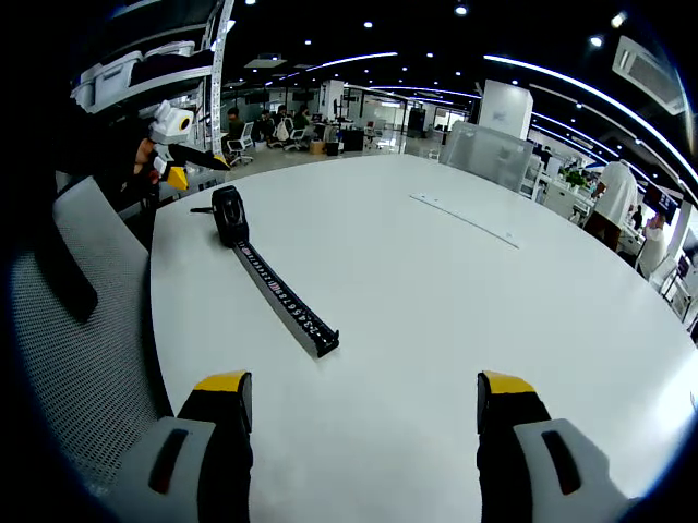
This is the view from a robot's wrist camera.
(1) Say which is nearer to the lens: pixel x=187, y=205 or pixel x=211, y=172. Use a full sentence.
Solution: Of pixel x=187, y=205 and pixel x=211, y=172, the one in front from the camera's view is pixel x=187, y=205.
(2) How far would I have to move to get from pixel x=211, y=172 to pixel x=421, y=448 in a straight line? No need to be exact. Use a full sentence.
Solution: Going straight from pixel x=211, y=172 to pixel x=421, y=448 covers 127 cm.
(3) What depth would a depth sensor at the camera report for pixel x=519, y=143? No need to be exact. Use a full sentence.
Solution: The camera sees pixel x=519, y=143 at a depth of 77 cm.
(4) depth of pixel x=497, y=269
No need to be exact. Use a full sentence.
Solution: The z-distance from the camera to pixel x=497, y=269 is 34 cm.
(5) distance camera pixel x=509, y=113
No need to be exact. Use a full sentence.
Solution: The depth of pixel x=509, y=113 is 315 cm.
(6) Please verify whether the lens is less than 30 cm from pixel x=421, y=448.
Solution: Yep
